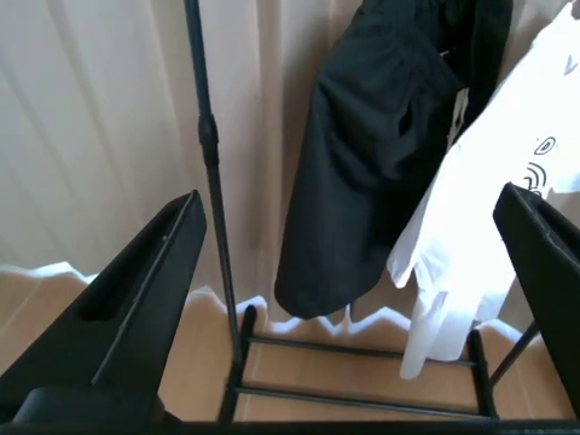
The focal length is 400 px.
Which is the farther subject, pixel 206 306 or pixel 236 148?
pixel 206 306

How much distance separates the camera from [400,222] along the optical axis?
626 millimetres

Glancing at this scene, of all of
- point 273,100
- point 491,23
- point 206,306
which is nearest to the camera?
point 491,23

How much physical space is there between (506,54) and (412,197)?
9.74 inches

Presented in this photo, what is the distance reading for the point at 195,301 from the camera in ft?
4.663

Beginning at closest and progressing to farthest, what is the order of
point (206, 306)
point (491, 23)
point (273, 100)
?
point (491, 23), point (273, 100), point (206, 306)

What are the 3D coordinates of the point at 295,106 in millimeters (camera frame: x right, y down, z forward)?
(13, -222, 783)

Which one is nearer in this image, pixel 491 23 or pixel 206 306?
pixel 491 23

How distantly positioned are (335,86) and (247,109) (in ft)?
1.388

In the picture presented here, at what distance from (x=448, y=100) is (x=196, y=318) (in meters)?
1.142

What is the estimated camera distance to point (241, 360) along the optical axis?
48.77 inches

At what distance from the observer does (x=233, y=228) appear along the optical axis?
1080 millimetres

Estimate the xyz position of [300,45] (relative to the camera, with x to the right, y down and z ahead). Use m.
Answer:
(0.020, -0.309, 0.698)

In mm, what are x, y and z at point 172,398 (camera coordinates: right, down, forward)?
(-339, 525, 1163)

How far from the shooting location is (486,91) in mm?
549

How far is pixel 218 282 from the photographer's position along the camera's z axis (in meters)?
1.349

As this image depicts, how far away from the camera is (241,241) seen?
3.676 feet

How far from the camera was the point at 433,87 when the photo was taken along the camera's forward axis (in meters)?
0.457

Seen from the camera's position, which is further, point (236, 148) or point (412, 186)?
point (236, 148)

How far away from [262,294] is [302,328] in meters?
0.184

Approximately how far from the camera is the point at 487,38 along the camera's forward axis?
49.9cm

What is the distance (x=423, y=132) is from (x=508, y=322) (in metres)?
1.107

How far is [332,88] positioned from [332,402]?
100.1 cm
